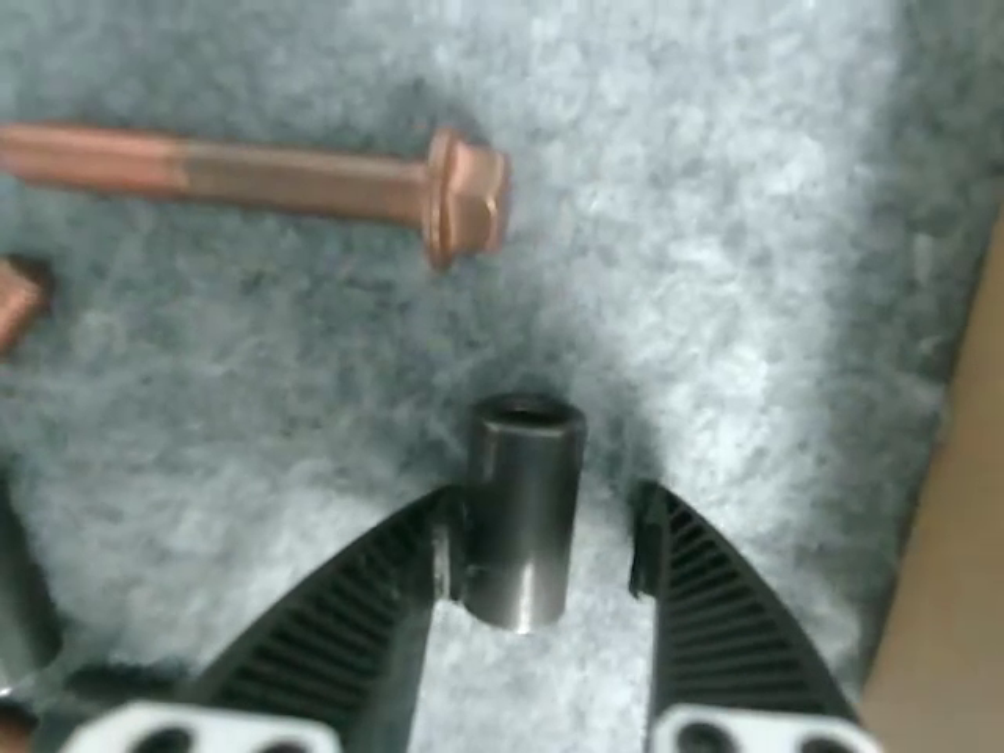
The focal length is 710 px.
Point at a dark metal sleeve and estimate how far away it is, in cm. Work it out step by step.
Location: (527, 438)
Edges: (508, 628), (532, 395)
Span in the image = sqrt((532 - 508)^2 + (628 - 395)^2) = 234 px
Real span ≈ 3.6 cm
Distance = focal length * real span / span in the image = 710 * 3.6 / 234 = 10.9 cm
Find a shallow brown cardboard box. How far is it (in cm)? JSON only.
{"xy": [935, 686], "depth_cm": 10.5}
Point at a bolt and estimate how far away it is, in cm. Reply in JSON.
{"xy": [451, 196], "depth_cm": 9.4}
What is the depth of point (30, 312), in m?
0.109
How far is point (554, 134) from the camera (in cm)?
10.5
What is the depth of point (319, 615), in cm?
9.0
